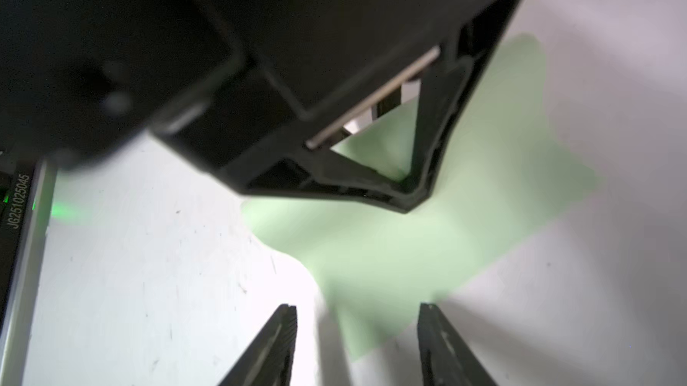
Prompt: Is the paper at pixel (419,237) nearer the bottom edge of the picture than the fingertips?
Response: No.

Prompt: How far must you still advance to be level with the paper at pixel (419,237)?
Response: 1.0 inches in the pointing direction.

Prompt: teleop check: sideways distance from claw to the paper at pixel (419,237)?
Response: Maybe 1.1 inches right.

